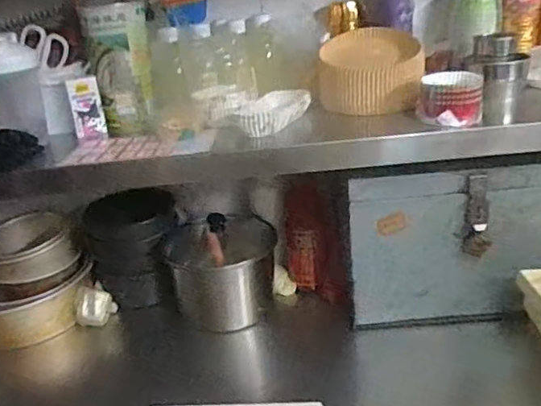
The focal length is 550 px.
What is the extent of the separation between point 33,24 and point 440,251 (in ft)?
2.244

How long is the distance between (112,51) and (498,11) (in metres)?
0.592

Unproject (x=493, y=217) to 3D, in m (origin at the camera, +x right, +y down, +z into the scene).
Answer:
(0.309, 0.021, 0.784)

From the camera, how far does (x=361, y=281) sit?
0.833m

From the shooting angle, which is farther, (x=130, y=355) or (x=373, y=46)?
(x=130, y=355)

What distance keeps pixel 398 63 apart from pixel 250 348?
0.520 meters

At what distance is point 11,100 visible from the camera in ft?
2.698

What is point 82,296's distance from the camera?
0.913 meters

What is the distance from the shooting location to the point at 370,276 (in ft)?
2.733

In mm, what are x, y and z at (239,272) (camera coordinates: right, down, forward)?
(-50, 112, 887)

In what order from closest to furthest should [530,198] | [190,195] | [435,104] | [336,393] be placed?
1. [435,104]
2. [530,198]
3. [336,393]
4. [190,195]

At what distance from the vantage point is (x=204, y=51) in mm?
852

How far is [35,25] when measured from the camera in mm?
807

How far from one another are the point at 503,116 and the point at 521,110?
0.089ft

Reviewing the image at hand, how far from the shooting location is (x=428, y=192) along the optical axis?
2.551ft

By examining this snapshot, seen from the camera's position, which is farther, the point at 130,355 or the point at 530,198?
the point at 130,355

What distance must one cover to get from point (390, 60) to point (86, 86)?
449 millimetres

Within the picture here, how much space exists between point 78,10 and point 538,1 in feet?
2.296

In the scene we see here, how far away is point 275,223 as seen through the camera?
3.164 feet

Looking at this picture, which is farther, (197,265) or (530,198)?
(197,265)

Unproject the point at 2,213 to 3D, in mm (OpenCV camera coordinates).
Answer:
(-485, 18, 984)

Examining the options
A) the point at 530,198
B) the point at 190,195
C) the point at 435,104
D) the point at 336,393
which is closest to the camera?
the point at 435,104

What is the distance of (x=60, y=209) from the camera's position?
3.747 ft
